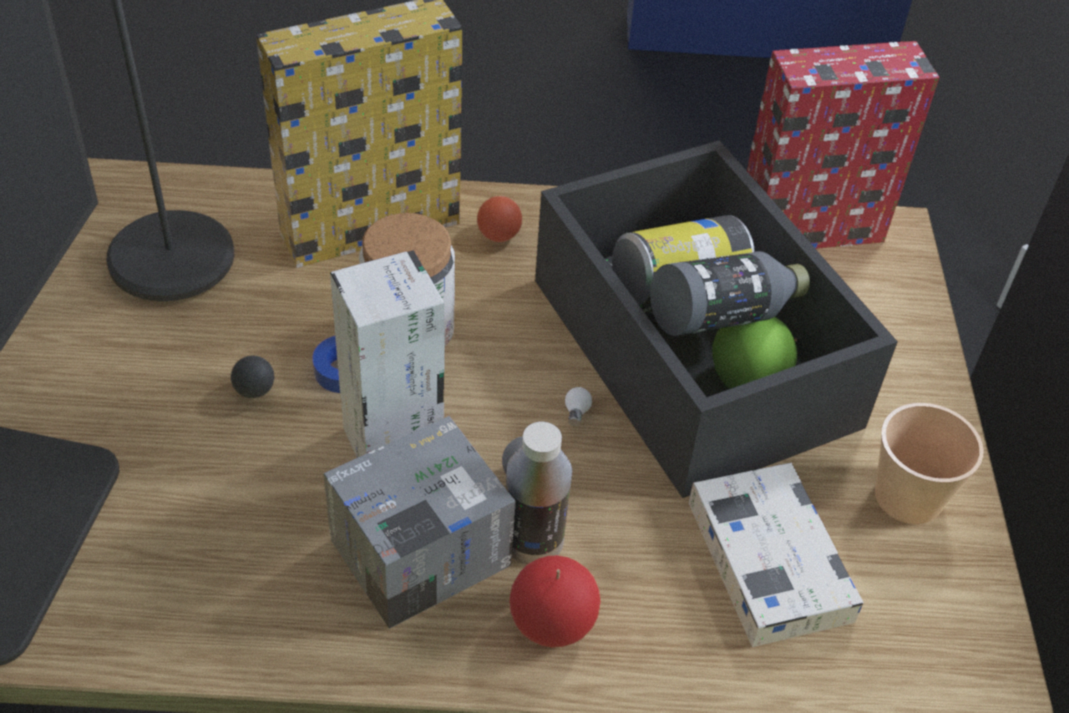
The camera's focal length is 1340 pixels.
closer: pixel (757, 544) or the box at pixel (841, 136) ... pixel (757, 544)
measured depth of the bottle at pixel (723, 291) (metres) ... 1.16
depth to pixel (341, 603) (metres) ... 1.10
